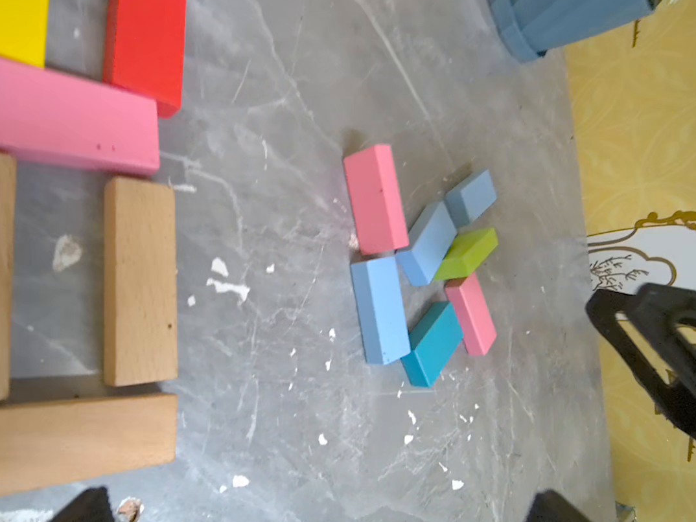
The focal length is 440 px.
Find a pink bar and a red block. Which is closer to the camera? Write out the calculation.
Pink bar: at (60, 120), depth ≈ 15.7 cm
Red block: at (142, 65), depth ≈ 18.1 cm
Compare the depths: 15.7 < 18.1
Closer to the camera: pink bar
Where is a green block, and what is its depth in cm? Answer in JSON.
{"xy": [471, 249], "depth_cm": 31.9}
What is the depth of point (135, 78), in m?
0.178
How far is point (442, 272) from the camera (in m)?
0.322
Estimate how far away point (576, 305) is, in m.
0.548
